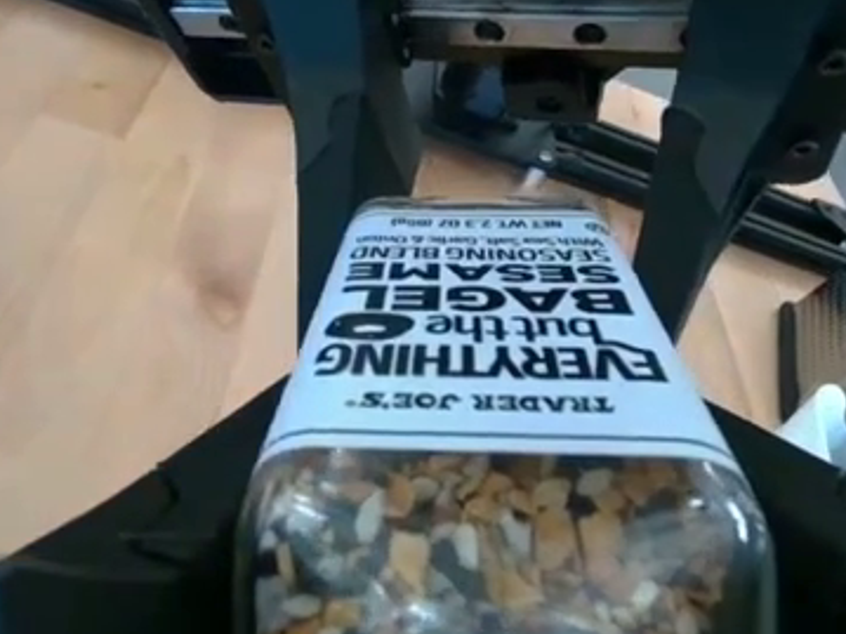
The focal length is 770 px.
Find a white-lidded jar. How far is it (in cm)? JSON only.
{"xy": [503, 533], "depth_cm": 5.9}
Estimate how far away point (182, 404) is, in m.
0.340
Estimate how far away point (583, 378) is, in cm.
7.3
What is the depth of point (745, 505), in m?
0.060
